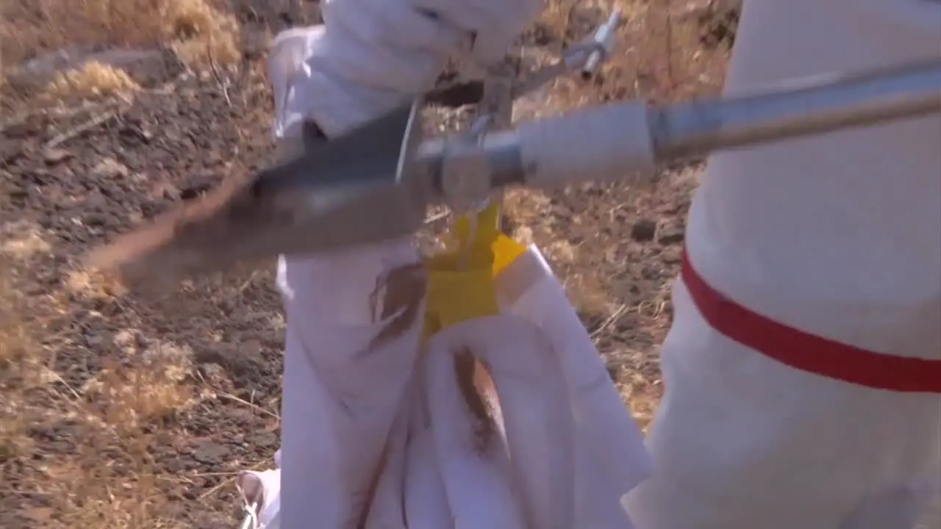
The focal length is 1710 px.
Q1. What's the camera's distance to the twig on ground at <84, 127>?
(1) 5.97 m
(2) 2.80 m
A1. (2) 2.80 m

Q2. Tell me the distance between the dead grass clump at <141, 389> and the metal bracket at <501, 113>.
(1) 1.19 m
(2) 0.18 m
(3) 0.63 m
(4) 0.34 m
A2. (1) 1.19 m

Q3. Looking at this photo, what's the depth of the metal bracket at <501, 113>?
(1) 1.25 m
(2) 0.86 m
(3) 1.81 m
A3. (1) 1.25 m

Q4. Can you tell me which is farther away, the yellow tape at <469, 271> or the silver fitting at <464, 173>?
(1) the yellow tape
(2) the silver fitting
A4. (1) the yellow tape

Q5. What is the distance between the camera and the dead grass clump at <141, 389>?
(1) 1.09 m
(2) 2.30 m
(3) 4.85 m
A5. (2) 2.30 m

